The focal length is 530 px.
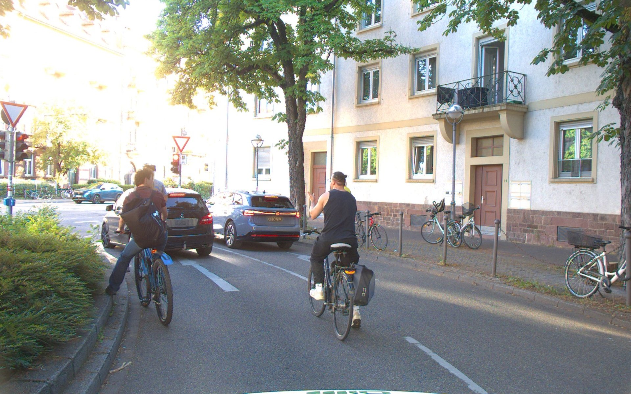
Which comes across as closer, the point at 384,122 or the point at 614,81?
the point at 614,81

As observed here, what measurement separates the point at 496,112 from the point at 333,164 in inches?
348

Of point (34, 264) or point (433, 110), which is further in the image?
point (433, 110)

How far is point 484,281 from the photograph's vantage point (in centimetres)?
958

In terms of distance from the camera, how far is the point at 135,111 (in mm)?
62616

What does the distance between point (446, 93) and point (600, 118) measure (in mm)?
5312

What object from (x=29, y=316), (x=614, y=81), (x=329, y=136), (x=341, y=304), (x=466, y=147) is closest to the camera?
(x=29, y=316)

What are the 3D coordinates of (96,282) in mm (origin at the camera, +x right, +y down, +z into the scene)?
(-2508, 949, 5941)

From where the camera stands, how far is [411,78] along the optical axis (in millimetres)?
20361

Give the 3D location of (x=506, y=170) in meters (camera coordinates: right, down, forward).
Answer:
(5.83, -0.70, 16.66)

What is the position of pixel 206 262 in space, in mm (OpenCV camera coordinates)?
(-2441, 1387, 11304)

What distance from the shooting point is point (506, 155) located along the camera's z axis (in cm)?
1667

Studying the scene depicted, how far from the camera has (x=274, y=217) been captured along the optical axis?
1398 centimetres

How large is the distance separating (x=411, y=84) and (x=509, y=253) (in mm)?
9067

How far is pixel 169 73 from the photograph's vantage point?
2081cm

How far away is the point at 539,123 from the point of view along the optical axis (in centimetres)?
1562

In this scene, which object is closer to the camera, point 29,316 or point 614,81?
point 29,316

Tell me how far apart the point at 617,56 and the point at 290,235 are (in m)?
8.56

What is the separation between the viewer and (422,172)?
66.6ft

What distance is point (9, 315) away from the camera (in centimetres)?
414

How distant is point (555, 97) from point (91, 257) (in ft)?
43.0

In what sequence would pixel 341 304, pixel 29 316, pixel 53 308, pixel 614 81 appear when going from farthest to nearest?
pixel 614 81 > pixel 341 304 > pixel 53 308 > pixel 29 316

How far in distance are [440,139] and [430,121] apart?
823 millimetres
